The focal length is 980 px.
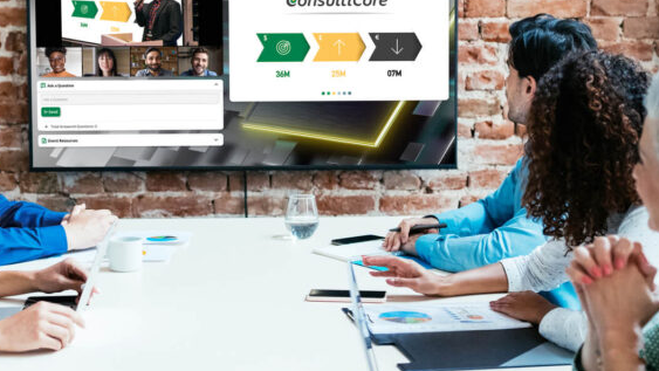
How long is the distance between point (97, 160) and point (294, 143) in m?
0.79

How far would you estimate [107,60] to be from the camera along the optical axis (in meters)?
3.79

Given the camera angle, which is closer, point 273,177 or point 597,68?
point 597,68

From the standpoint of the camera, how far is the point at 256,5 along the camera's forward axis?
3.85 m

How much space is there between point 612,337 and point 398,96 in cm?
281

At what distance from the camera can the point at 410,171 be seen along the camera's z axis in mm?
4107

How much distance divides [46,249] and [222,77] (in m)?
1.47

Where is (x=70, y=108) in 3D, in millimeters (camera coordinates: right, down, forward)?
(-1023, -307, 3800)

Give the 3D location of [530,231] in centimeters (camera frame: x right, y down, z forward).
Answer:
(49, 11, 249)

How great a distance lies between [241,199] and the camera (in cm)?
405

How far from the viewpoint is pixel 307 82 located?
391 cm

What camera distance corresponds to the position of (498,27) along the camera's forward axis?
4004 mm

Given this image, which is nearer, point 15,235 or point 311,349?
point 311,349

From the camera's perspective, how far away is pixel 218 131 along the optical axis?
3893mm

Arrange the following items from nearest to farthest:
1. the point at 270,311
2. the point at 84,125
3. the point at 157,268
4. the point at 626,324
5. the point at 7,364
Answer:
the point at 626,324 → the point at 7,364 → the point at 270,311 → the point at 157,268 → the point at 84,125

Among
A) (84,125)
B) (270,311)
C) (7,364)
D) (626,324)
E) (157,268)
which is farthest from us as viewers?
(84,125)

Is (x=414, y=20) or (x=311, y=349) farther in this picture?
(x=414, y=20)

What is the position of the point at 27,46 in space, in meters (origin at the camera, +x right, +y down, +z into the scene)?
(-1.19, -0.55, 3.78)

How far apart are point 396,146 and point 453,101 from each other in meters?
0.29

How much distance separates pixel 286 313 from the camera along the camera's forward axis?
6.37 feet

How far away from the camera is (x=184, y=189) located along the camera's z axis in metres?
4.03

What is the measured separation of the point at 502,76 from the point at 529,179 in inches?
86.9

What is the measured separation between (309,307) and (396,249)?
0.70 metres
